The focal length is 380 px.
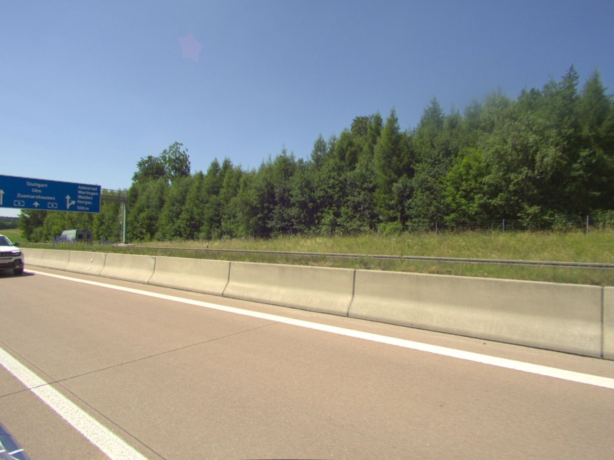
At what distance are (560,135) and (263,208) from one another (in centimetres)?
3143

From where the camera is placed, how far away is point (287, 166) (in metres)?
52.0

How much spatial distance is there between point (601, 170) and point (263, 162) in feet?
161

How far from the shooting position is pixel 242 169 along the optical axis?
59.3m

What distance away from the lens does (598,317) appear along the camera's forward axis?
479cm

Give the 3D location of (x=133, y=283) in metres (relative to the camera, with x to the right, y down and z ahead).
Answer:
(-5.35, 1.61, 11.57)

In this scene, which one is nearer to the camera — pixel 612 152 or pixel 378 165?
pixel 612 152

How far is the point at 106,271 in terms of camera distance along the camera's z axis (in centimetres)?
1315

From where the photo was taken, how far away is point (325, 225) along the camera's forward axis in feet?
138

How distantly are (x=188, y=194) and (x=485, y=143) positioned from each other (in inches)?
1892

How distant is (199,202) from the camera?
2458 inches

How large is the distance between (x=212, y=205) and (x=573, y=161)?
44084 millimetres

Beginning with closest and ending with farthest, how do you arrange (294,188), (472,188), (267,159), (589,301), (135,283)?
1. (589,301)
2. (135,283)
3. (472,188)
4. (294,188)
5. (267,159)

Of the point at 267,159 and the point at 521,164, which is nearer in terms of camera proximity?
the point at 521,164

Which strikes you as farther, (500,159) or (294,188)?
(294,188)

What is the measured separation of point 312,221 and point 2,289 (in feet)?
113

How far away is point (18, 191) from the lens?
47.2 metres

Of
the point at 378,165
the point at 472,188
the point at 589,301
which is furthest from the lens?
the point at 378,165

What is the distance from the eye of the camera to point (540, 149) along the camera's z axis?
103ft

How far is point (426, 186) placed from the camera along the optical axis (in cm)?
3611

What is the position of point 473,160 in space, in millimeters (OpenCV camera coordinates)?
(14021, -5722, 33058)

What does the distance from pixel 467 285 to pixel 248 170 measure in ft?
175

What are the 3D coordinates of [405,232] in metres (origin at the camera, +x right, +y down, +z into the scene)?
(10.14, 0.29, 39.95)
